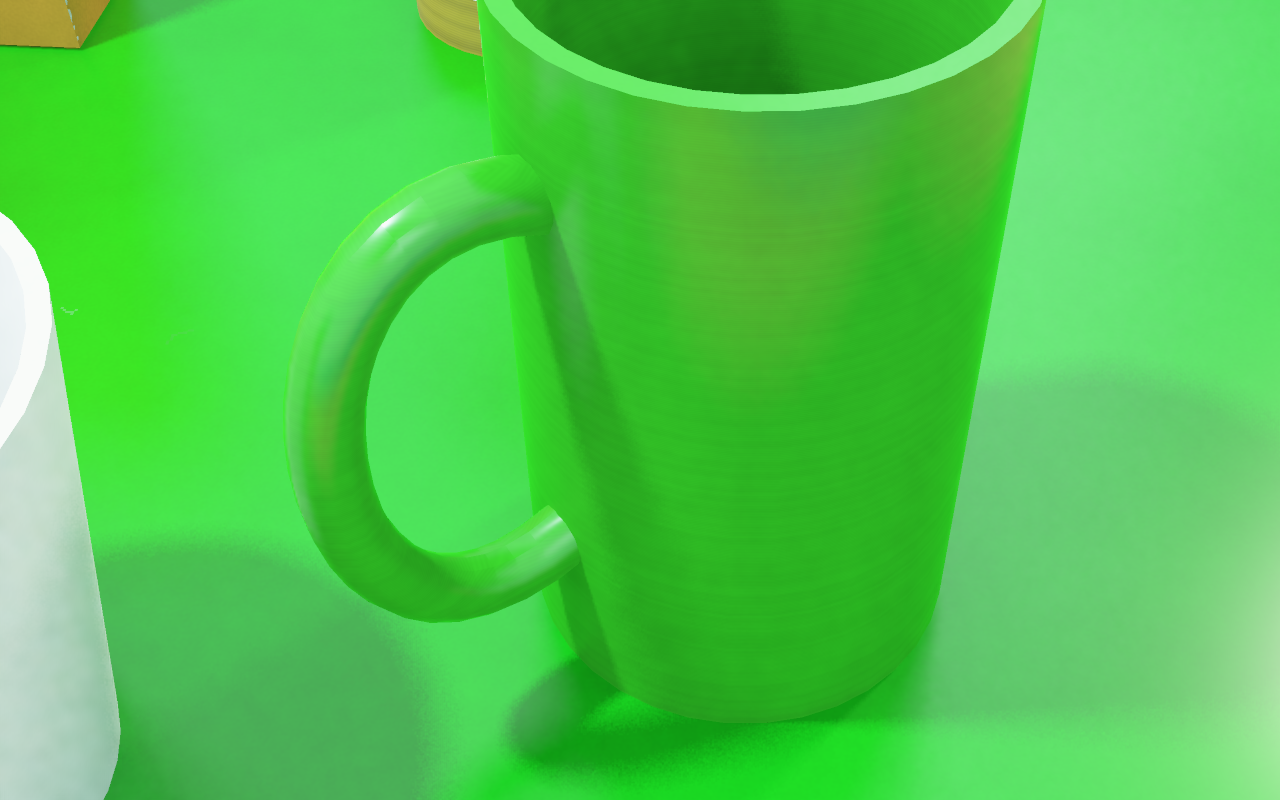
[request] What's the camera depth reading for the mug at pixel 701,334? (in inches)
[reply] about 7.4 inches
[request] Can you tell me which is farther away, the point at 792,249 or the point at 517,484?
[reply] the point at 517,484
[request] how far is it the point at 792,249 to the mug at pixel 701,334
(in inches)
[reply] about 0.7 inches
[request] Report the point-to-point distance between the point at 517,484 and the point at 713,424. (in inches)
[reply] about 3.5 inches
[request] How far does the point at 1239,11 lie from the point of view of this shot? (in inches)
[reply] about 15.1 inches
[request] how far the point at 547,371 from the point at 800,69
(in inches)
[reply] about 2.5 inches
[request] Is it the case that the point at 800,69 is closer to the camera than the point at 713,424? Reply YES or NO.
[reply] NO
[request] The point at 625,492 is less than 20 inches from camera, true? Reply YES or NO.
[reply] YES
